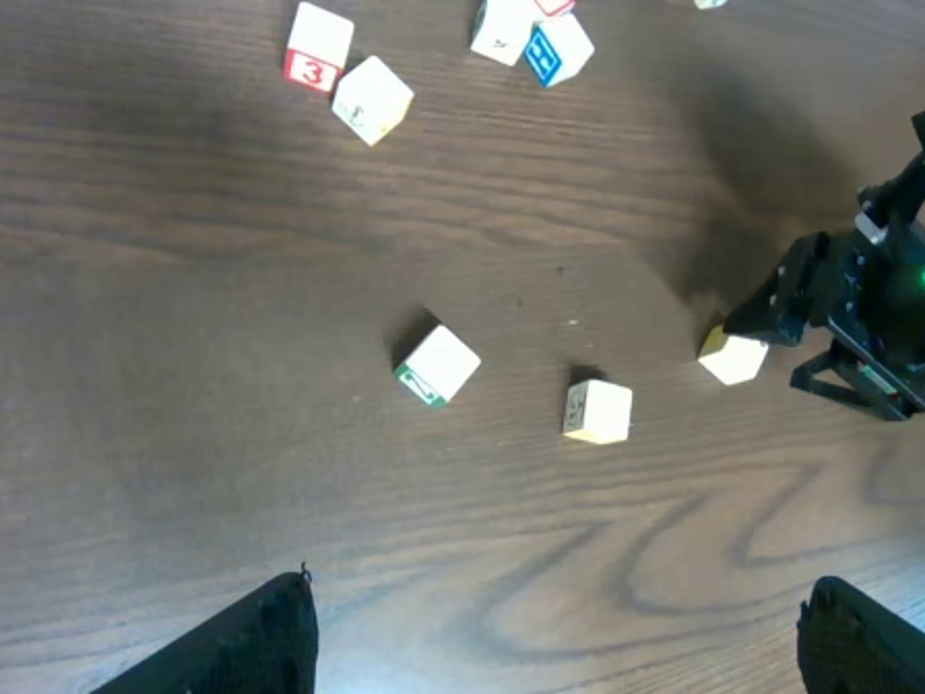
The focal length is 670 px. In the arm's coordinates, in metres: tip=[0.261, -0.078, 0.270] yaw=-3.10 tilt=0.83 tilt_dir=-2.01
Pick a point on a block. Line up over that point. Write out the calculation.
Block: pixel (314, 73)
Going straight down, the gripper lands at: (308, 564)
Offset right in the image ≈ -0.026 m
Offset up in the image ≈ 0.265 m
Image right, in the arm's axes = (cos(yaw), sin(yaw)) = (cos(-3.10), sin(-3.10)) = (-0.999, -0.042)
Image up, in the arm's axes = (-sin(yaw), cos(yaw)) = (0.042, -0.999)
Move = offset right × image right + offset up × image up = -0.026 × (-0.999, -0.042) + 0.265 × (0.042, -0.999) = (0.037, -0.264) m
Goal = tip + move = (0.261, -0.078) + (0.037, -0.264) = (0.298, -0.342) m
Length of the move = √(0.037² + (-0.264)²) = 0.267 m
Already lined up (within 0.02 m)? 0.267 ≥ 0.02, so no
